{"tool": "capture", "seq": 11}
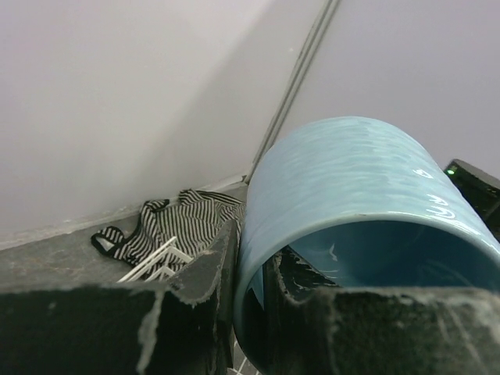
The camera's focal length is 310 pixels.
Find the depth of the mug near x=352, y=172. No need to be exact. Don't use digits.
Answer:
ten centimetres
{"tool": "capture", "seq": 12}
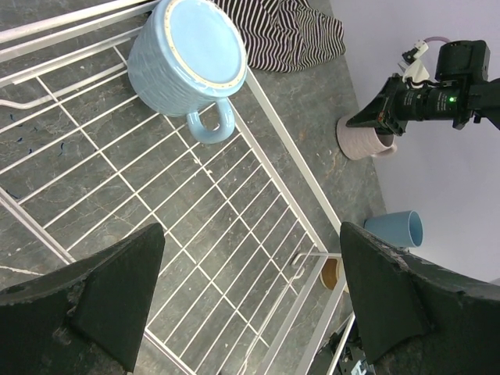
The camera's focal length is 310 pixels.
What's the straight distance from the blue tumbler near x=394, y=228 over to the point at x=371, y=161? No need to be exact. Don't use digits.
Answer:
twenty-one centimetres
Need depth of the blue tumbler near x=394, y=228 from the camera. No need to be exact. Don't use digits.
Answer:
sixty-three centimetres
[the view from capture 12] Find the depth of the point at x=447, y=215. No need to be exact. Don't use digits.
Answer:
seventy-four centimetres
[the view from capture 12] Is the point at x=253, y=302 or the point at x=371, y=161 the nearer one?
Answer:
the point at x=253, y=302
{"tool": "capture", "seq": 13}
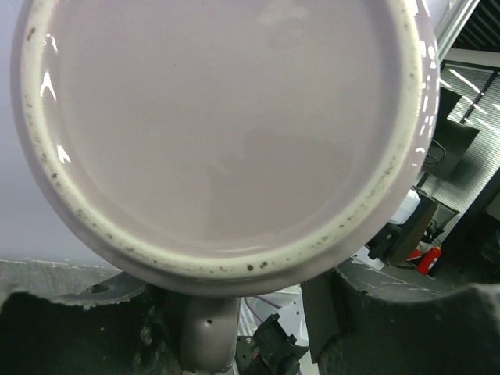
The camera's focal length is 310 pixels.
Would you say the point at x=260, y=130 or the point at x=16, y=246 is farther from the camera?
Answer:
the point at x=16, y=246
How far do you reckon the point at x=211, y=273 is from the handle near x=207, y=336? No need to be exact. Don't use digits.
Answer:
three centimetres
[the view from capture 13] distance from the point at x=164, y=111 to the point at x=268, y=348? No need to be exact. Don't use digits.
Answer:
fifty-three centimetres
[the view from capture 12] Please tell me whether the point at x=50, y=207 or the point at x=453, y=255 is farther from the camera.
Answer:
the point at x=453, y=255
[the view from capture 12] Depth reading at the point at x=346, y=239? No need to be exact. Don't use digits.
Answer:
fourteen centimetres
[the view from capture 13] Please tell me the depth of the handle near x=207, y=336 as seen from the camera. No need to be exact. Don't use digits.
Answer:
nine centimetres
